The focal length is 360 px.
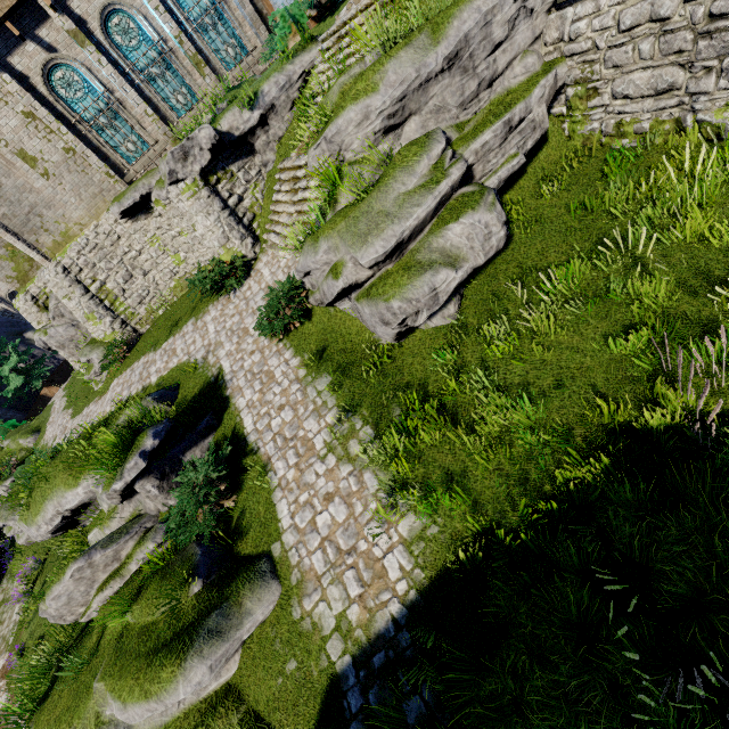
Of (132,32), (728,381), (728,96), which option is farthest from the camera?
(132,32)

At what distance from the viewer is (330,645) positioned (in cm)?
507

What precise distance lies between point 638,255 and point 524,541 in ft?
16.3

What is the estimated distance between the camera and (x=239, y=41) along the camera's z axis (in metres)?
15.9

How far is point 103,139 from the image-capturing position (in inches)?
598

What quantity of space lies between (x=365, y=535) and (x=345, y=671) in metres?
1.65

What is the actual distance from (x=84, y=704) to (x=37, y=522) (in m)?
6.72

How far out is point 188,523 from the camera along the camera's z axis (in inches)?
293

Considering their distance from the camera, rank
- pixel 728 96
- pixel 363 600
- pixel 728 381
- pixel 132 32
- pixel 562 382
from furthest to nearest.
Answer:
pixel 132 32 > pixel 728 96 > pixel 562 382 > pixel 363 600 > pixel 728 381

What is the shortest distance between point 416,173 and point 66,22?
16235mm

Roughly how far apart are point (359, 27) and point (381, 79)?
224cm

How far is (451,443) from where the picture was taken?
233 inches

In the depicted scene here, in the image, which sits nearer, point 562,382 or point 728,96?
point 562,382

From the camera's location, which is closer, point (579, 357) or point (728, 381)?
point (728, 381)

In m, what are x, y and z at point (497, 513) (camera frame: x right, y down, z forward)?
(1.79, 2.01, 4.93)

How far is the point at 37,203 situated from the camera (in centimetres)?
1536

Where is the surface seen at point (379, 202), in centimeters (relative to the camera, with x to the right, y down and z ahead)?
(28, -292, 656)

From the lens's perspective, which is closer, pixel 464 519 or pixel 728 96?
pixel 464 519

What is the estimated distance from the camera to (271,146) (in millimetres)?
14242

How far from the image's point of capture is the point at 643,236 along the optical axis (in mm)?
5047

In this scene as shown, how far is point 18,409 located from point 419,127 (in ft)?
132

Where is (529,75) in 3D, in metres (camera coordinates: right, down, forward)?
(3.43, -6.02, 7.61)

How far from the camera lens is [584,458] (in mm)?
4734
